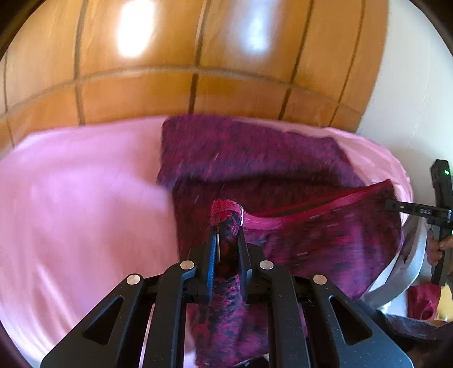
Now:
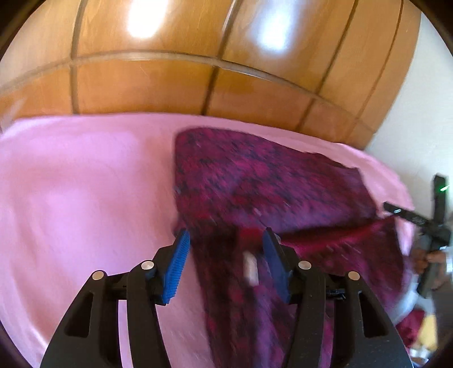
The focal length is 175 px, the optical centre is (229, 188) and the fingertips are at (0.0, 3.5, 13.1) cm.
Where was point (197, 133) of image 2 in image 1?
[178, 120]
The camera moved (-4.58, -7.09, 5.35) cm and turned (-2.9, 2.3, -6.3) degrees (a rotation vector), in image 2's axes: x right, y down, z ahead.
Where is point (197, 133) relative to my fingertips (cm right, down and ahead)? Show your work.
Match in image 1: (178, 120)
Lens distortion: too large to triangulate
Estimated depth ≈ 22.2 cm
Right of the camera ≈ -4.3 cm
Down from the camera ≈ -7.3 cm
From the fingertips = (right, down, depth) − fingertips = (-4.3, -7.3, 22.2) − (0.0, 3.5, 13.1) = (-4.3, -10.8, 9.1) cm
Is that point where the fingertips would close? no
